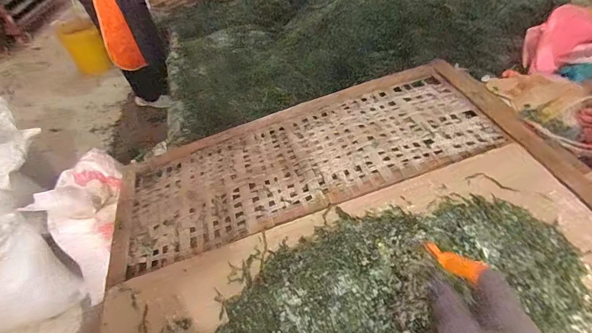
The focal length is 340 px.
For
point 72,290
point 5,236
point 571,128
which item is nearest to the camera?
point 571,128

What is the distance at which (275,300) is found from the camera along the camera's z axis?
0.435 m

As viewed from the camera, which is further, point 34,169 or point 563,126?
point 34,169

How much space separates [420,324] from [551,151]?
1.376ft

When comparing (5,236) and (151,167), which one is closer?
(151,167)

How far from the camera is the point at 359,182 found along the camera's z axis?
0.593 metres

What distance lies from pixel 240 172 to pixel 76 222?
0.914 metres

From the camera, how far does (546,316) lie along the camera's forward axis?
37.9cm

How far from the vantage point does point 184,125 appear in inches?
37.88

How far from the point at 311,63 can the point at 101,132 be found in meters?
1.856

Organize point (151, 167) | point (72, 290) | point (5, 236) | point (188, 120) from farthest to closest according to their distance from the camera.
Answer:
point (72, 290)
point (5, 236)
point (188, 120)
point (151, 167)

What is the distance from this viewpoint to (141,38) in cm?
214.4

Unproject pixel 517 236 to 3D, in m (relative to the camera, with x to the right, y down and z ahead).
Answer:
(0.280, 0.089, 0.436)

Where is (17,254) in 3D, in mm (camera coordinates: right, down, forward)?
(-959, 301, 1185)

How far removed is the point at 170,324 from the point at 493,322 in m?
0.413

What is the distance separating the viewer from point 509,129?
0.637 m

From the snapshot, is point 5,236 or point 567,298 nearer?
point 567,298

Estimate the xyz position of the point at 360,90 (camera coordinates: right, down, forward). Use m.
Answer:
(0.151, -0.178, 0.810)

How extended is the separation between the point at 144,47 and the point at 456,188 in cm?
219.5

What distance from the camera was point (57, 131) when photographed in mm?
2233

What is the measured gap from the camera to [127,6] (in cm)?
197.2

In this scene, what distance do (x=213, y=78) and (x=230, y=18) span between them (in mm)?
727

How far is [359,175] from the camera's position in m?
0.607
